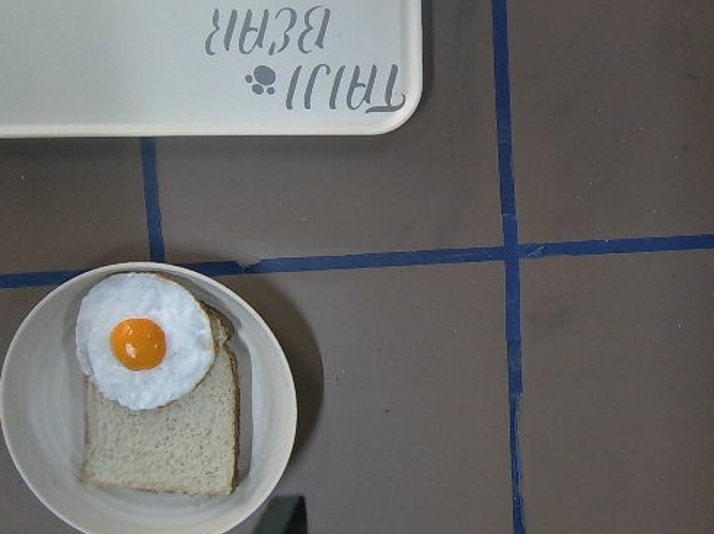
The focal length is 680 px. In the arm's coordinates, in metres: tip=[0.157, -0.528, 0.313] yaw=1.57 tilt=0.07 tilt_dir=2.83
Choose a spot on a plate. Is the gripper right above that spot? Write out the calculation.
Plate: at (42, 379)
Where the gripper would land: (468, 324)
Gap right in the picture: about -0.296 m
Gap up in the picture: about -0.030 m
Picture right, in the arm's axes = (cos(yaw), sin(yaw)) = (cos(1.57), sin(1.57)) = (0.001, 1.000)
Picture up, in the arm's axes = (-sin(yaw), cos(yaw)) = (-1.000, 0.001)
Move = gap right * picture right + gap up * picture up = -0.296 * (0.001, 1.000) + (-0.030) * (-1.000, 0.001) = (0.030, -0.296) m
Goal = tip + move = (0.157, -0.528) + (0.030, -0.296) = (0.187, -0.824) m
Distance to move = sqrt(0.030^2 + (-0.296)^2) = 0.298 m
Lined up (within 0.02 m)? 0.298 >= 0.02, so no
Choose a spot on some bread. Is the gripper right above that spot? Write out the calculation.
Bread: at (179, 445)
Where the gripper would land: (468, 324)
Gap right in the picture: about -0.201 m
Gap up in the picture: about -0.078 m
Picture right, in the arm's axes = (cos(yaw), sin(yaw)) = (cos(1.57), sin(1.57)) = (0.001, 1.000)
Picture up, in the arm's axes = (-sin(yaw), cos(yaw)) = (-1.000, 0.001)
Move = gap right * picture right + gap up * picture up = -0.201 * (0.001, 1.000) + (-0.078) * (-1.000, 0.001) = (0.078, -0.201) m
Goal = tip + move = (0.157, -0.528) + (0.078, -0.201) = (0.235, -0.729) m
Distance to move = sqrt(0.078^2 + (-0.201)^2) = 0.216 m
Lined up (within 0.02 m)? 0.216 >= 0.02, so no
